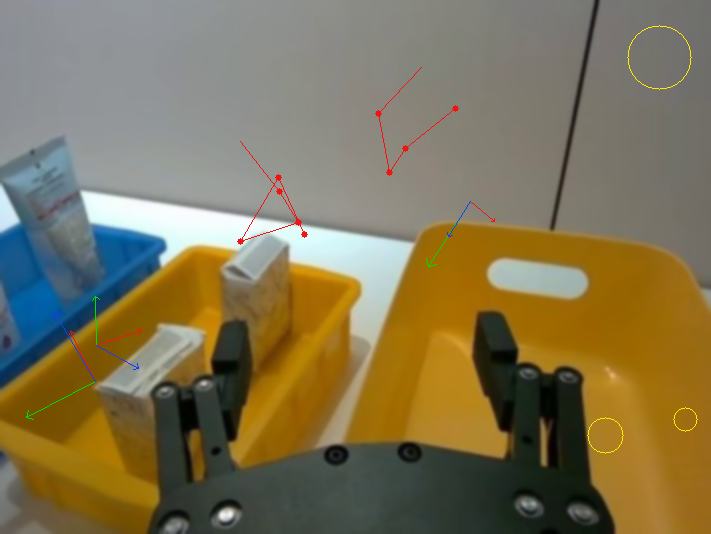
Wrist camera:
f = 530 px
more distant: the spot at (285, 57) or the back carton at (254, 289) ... The spot at (285, 57).
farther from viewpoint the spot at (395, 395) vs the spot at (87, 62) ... The spot at (87, 62).
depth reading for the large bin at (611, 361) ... 46.3 centimetres.
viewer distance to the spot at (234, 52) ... 60.4 centimetres.
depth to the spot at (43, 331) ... 39.9 centimetres.
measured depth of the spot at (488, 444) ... 40.5 centimetres.
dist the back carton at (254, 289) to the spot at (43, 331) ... 16.5 centimetres.
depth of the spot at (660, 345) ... 41.0 centimetres.
